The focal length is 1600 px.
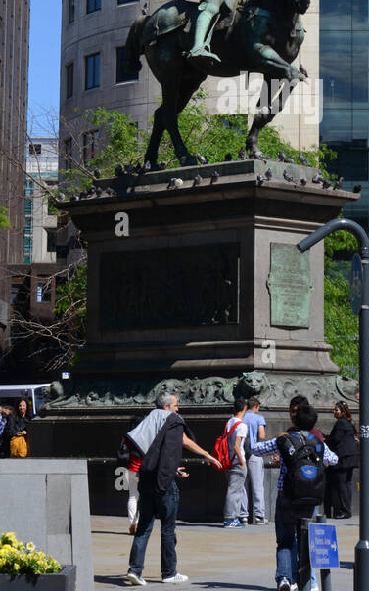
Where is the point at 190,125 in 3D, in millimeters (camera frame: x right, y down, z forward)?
(184, -5673, 53550)

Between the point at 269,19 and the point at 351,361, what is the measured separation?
3211cm

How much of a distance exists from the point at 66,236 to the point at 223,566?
61895mm

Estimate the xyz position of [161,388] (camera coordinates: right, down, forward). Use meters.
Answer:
(-0.33, 1.39, 24.26)

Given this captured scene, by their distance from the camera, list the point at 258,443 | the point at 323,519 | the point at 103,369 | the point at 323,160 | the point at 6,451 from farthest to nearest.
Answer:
1. the point at 323,160
2. the point at 6,451
3. the point at 103,369
4. the point at 258,443
5. the point at 323,519

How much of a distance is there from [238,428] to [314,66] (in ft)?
177

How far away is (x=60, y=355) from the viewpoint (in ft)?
224

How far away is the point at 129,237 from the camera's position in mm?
26142

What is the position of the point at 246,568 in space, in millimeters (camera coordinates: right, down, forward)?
(688, 3006, 18055)

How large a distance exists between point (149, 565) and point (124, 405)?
6.71 meters

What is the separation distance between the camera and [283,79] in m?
24.6

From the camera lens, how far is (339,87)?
74.8 metres

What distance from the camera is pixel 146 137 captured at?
58.0 m

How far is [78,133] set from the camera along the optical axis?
77.1 m

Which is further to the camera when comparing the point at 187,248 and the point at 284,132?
the point at 284,132

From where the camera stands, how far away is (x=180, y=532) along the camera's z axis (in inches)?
880

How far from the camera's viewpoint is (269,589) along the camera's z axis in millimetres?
16485

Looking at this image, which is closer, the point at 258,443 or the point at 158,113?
the point at 258,443

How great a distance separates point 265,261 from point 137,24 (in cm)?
552

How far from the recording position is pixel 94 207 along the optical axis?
26.6 metres

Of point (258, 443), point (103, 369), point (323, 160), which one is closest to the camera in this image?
point (258, 443)

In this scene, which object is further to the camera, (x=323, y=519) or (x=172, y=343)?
(x=172, y=343)

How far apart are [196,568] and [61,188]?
4402 cm
